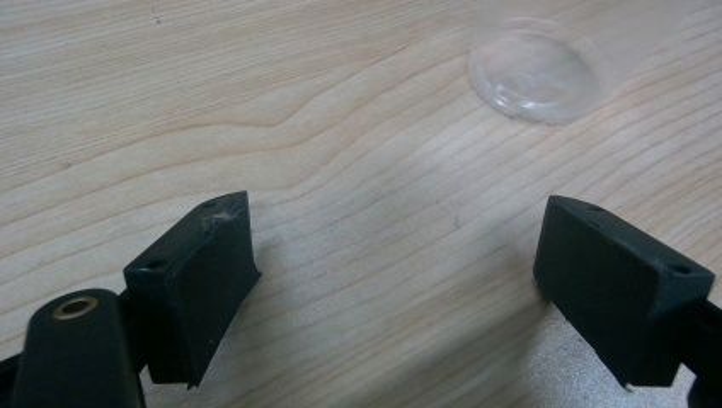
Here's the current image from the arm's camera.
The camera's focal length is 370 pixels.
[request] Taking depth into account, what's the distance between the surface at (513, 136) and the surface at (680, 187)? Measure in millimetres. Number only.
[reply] 53
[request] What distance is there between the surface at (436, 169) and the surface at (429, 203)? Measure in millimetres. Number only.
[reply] 13
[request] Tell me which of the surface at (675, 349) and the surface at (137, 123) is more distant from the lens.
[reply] surface at (137, 123)
